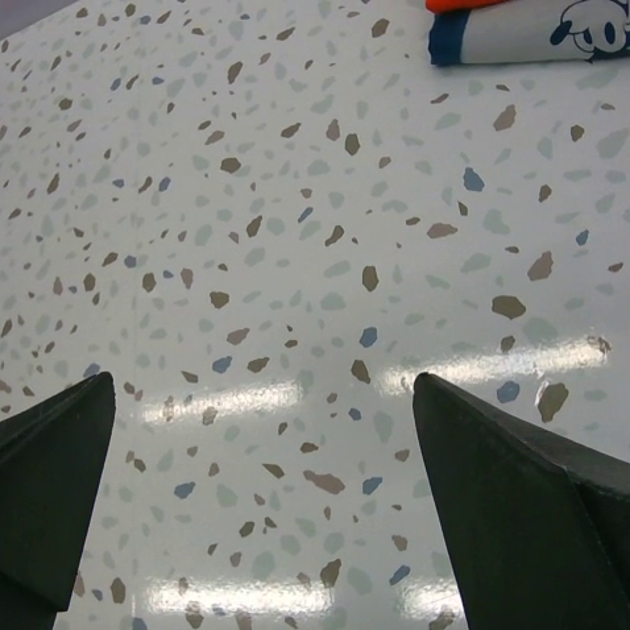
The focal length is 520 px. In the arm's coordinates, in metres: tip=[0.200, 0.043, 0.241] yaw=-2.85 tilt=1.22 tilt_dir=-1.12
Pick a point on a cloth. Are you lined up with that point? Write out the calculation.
Cloth: pixel (515, 29)
Where the gripper would land if it went straight down: (405, 446)
Gap right in the picture ≈ 0.108 m
Gap up in the picture ≈ 0.280 m
Picture right, in the arm's axes = (cos(yaw), sin(yaw)) = (cos(-2.85), sin(-2.85)) = (-0.958, -0.287)
Picture up, in the arm's axes = (-sin(yaw), cos(yaw)) = (0.287, -0.958)
Move = gap right · picture right + gap up · picture up = 0.108 · (-0.958, -0.287) + 0.280 · (0.287, -0.958) = (-0.023, -0.299) m
New position = tip + move = (0.200, 0.043) + (-0.023, -0.299) = (0.177, -0.256) m
Distance to move = √((-0.023)² + (-0.299)²) = 0.300 m
Lined up (within 0.02 m)? 0.300 ≥ 0.02, so no
